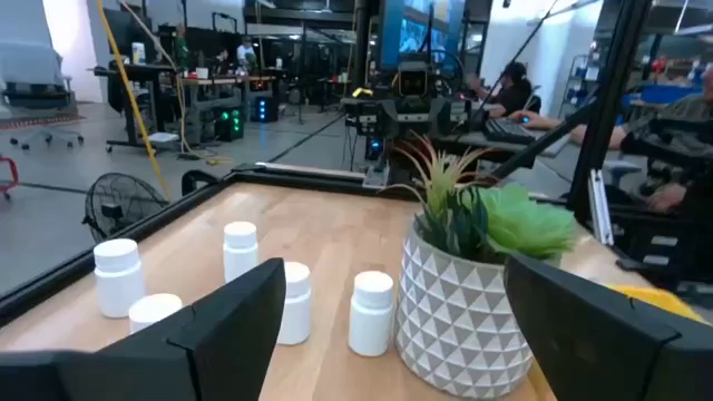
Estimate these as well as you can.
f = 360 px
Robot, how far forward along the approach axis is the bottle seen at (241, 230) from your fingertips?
Looks like 0.278 meters.
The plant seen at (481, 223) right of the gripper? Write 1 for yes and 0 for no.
1
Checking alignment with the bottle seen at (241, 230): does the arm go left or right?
Going by the photo, left.
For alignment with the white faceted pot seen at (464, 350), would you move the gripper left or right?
Easy: right.
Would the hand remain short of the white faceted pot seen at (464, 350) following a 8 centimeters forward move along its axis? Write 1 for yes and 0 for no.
1
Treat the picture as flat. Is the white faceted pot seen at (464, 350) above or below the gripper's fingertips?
In the picture, the white faceted pot seen at (464, 350) is below the gripper's fingertips.
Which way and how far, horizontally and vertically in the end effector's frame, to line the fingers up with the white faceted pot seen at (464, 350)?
It's 0.071 meters right and 0.149 meters down in the gripper's frame.
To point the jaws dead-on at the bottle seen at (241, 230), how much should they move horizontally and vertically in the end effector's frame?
To center the bottle seen at (241, 230) on the tool axis, the gripper moves 0.146 meters left and 0.112 meters down.
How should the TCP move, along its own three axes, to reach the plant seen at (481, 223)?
The fingertips will meet the plant seen at (481, 223) after a gripper-frame move of 0.080 meters right, 0.048 meters down and 0.149 meters forward.
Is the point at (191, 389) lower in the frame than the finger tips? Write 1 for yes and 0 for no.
1.
